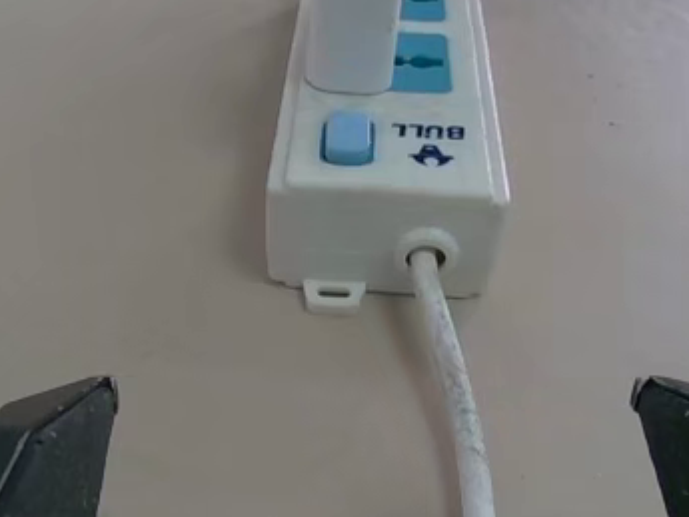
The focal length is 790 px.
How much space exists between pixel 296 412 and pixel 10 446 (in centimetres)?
10.9

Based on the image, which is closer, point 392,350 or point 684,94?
point 392,350

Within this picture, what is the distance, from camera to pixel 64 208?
0.727 ft

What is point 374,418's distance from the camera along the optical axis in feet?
0.581

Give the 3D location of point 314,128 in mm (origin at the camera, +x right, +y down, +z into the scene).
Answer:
(-8, -31, 198)

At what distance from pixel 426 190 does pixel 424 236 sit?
11mm

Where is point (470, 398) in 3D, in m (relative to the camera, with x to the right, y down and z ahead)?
(0.027, 0.030, 0.169)

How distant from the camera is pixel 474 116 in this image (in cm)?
20.4

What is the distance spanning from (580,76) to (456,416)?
169 mm

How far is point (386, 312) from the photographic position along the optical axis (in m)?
0.202

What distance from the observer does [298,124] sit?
0.653 ft

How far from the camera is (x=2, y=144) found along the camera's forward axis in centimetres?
24.1

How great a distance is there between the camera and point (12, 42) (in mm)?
284

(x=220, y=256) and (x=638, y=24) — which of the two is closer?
(x=220, y=256)

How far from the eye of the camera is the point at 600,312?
20.8 centimetres

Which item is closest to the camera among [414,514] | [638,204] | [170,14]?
[414,514]

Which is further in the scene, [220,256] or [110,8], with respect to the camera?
[110,8]

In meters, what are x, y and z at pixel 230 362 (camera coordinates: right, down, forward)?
(-0.027, 0.025, 0.186)

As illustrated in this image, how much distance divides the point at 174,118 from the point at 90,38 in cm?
6.1

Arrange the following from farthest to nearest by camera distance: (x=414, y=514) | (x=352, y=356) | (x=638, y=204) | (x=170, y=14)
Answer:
1. (x=170, y=14)
2. (x=638, y=204)
3. (x=352, y=356)
4. (x=414, y=514)

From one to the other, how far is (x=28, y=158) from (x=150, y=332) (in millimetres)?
82

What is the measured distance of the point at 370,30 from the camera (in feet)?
0.649

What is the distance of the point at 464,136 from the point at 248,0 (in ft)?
0.504
